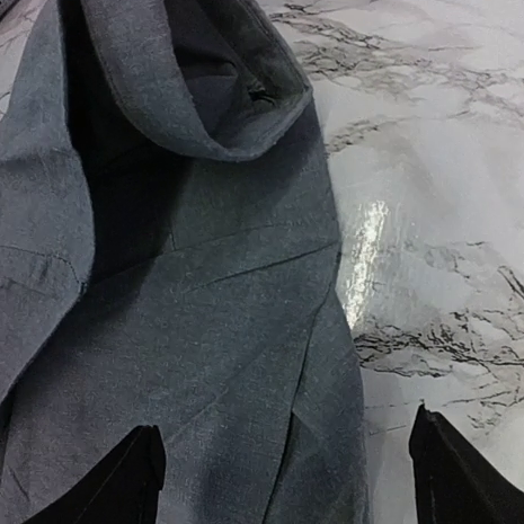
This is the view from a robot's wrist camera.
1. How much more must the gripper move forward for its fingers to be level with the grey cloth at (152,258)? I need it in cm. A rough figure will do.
The grey cloth at (152,258): 9 cm.
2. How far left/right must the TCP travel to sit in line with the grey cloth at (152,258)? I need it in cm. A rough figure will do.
Roughly 5 cm left for the grey cloth at (152,258).
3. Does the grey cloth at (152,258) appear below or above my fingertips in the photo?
In the photo, the grey cloth at (152,258) is above the fingertips.
